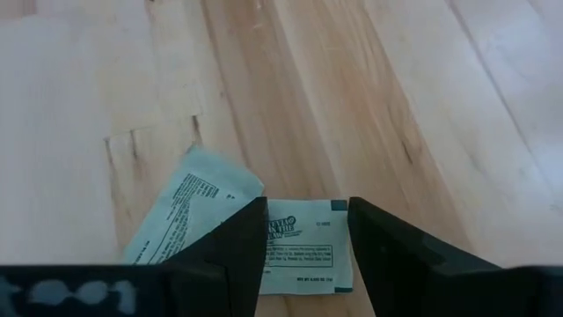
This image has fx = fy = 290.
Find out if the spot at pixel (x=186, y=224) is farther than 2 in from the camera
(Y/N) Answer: Y
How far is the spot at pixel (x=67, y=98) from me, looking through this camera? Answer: ~11.9 cm
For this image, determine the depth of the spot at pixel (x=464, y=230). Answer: ~11.1 cm
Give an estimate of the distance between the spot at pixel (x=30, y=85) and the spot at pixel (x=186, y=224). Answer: ~9.2 cm
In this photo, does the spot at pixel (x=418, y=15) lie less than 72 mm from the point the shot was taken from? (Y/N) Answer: N
